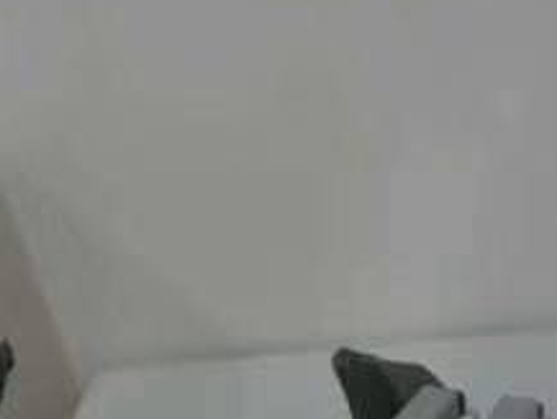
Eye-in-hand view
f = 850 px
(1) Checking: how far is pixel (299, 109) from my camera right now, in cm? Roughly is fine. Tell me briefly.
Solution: The range from the camera to pixel (299, 109) is 71cm.
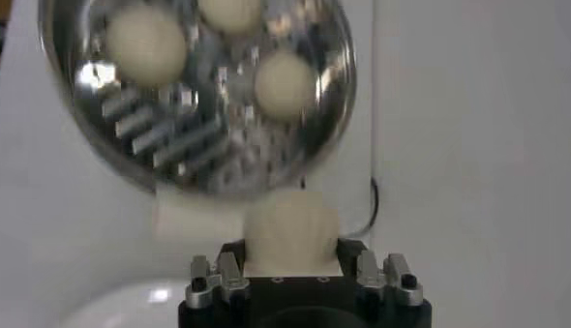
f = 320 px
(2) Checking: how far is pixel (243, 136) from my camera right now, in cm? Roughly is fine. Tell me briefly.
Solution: The range from the camera to pixel (243, 136) is 37cm.
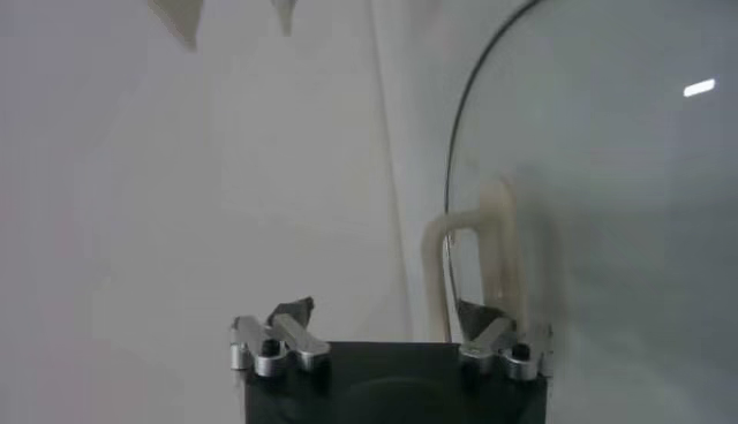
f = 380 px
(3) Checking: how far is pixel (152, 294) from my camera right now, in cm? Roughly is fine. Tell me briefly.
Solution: The range from the camera to pixel (152, 294) is 52cm.
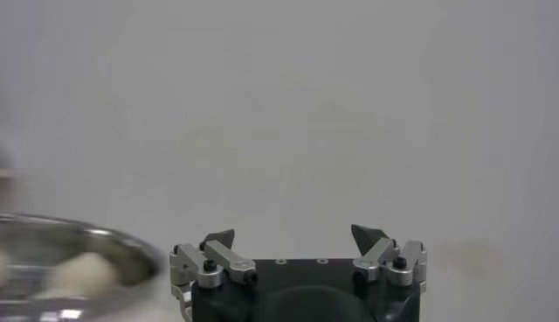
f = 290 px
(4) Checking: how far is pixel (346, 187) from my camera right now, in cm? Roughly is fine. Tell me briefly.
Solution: The range from the camera to pixel (346, 187) is 55cm.
